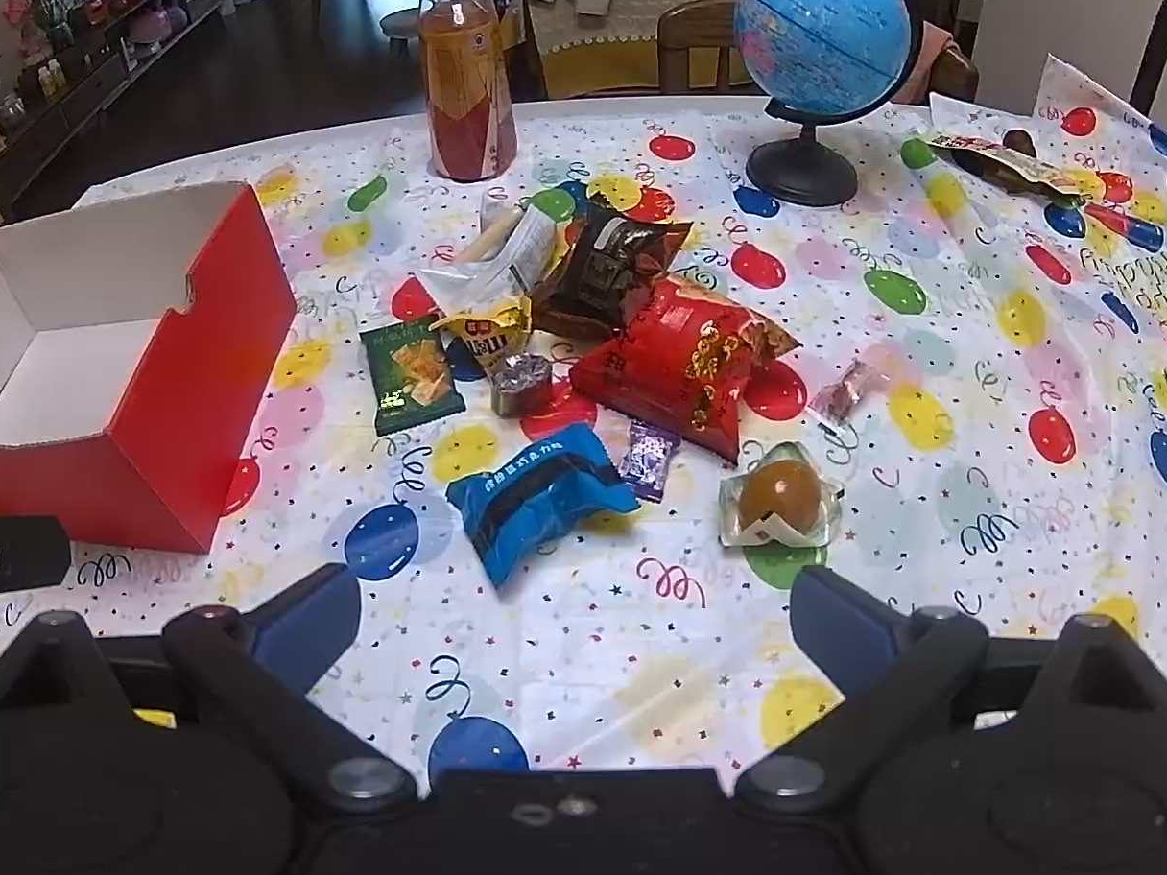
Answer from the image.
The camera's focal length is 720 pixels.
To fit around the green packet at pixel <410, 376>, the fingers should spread forty-six millimetres.
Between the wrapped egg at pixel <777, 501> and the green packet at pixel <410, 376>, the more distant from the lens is the green packet.
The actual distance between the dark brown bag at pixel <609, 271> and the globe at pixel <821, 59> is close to two hundred twenty-eight millimetres.
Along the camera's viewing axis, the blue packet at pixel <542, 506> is three hundred thirty millimetres out.
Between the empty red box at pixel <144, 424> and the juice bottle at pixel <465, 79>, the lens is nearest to the empty red box.
